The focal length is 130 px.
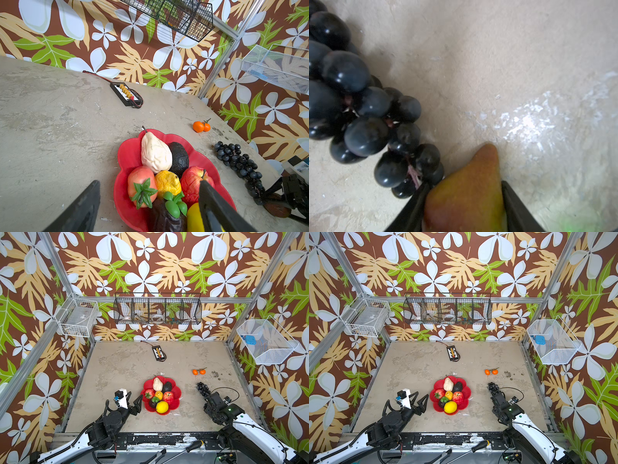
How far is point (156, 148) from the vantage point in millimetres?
279

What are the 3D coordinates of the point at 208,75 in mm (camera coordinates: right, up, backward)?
(370, 263, -912)

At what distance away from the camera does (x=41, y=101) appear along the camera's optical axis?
333 mm

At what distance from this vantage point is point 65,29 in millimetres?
468

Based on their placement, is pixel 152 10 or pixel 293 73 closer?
pixel 152 10

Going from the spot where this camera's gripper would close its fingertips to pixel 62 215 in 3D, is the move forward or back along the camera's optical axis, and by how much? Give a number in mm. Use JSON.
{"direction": "back", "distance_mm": 33}

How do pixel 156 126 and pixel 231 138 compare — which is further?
pixel 231 138

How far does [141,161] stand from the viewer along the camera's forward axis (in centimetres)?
29.8

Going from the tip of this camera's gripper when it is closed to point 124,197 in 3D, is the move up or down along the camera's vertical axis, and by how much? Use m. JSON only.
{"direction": "down", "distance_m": 0.073}

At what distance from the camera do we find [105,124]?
14.34 inches

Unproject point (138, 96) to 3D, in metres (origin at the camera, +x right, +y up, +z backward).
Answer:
(-0.068, 0.075, -0.532)

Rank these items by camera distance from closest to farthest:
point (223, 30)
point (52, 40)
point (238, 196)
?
1. point (238, 196)
2. point (52, 40)
3. point (223, 30)

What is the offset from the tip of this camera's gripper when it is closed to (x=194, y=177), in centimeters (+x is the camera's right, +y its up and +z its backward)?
(8.1, -6.2, -16.3)

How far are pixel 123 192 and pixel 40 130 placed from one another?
8.79 inches

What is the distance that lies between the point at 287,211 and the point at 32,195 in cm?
55.8

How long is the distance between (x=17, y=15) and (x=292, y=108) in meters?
1.09

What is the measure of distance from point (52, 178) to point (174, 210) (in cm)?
21.0

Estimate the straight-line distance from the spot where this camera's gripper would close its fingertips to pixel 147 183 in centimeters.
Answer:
12.8

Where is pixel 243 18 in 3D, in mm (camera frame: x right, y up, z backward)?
(501, 515, -750)

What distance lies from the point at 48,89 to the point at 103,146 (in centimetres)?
25.1

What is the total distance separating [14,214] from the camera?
172 millimetres

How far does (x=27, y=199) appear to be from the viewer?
0.617 ft

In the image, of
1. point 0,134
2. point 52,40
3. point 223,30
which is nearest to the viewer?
point 0,134

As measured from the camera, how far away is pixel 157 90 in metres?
0.71

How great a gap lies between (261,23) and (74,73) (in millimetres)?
949

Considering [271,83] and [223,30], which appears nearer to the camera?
[271,83]

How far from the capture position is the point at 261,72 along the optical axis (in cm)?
63.3
